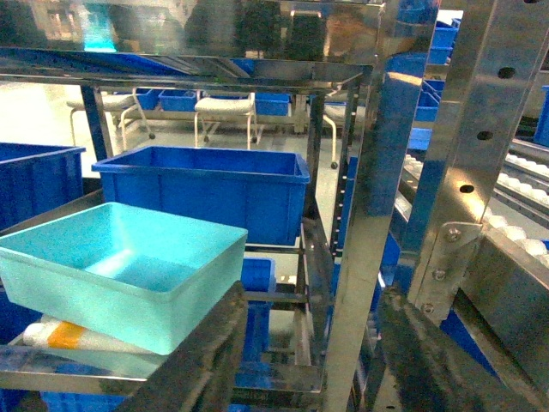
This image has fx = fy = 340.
> Estimate the real-world distance between the spot at pixel <82, 320> and the spot at pixel <407, 126>. Measure in millimeters.
492 mm
> Locate any bin with one point.
<120, 257>
> Quick one: depth of the spot at pixel <474, 199> (millimeters)?
317 mm
